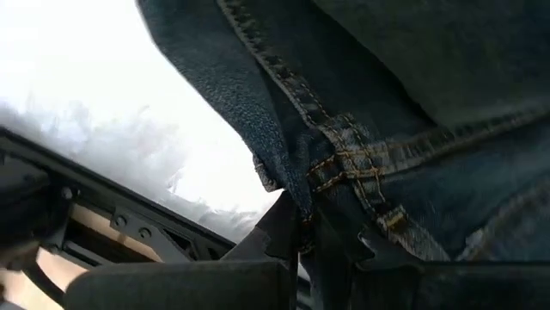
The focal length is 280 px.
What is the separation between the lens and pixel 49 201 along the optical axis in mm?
200

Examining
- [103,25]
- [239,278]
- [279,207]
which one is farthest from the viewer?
[103,25]

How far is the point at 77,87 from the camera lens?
0.19 meters

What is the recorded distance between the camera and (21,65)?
198mm

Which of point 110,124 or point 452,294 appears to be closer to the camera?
point 452,294

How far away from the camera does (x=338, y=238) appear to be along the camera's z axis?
6.8 centimetres

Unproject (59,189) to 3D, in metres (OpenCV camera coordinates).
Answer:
(-0.158, 0.024, 0.200)

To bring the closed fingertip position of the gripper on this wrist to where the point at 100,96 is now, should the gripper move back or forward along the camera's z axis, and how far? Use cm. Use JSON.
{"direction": "forward", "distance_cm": 8.4}

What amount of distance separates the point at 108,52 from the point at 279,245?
18.7cm

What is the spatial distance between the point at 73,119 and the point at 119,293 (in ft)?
0.70

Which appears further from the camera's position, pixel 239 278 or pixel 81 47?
pixel 81 47

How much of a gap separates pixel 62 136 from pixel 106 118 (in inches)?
1.66

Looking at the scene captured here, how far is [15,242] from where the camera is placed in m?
0.18

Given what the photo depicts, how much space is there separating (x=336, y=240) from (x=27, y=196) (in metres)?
0.22

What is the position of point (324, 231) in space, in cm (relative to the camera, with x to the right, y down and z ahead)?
(1.3, 2.0, 7.6)

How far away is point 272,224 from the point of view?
0.253ft

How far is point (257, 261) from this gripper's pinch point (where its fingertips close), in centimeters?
7.4

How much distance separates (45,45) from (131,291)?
22.9 cm

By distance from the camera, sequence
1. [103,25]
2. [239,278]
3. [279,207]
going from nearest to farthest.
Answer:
[239,278] < [279,207] < [103,25]

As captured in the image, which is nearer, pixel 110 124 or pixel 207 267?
pixel 207 267

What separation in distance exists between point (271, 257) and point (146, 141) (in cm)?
16.8

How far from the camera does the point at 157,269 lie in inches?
1.39

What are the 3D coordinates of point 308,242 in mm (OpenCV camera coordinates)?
(11, 29, 96)

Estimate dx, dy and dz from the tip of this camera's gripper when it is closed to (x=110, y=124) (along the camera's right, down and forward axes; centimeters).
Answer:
(-13.0, -4.3, 8.8)

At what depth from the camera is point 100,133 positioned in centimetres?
20.1

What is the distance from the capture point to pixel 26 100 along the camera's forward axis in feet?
0.67
